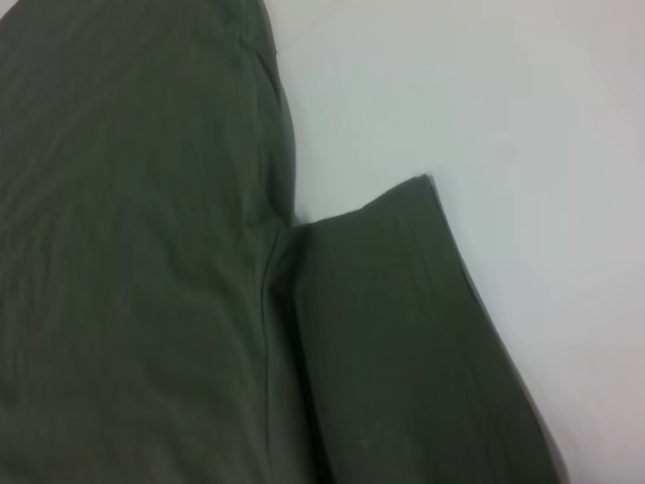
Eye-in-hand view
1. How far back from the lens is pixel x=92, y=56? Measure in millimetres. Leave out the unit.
474
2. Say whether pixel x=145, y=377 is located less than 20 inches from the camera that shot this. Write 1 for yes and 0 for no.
1
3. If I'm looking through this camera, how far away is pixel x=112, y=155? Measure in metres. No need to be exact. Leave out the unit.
0.42
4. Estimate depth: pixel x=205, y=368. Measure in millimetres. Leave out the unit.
301
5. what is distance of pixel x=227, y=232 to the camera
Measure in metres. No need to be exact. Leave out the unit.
0.32
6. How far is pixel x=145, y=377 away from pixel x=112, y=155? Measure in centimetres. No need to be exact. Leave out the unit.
17
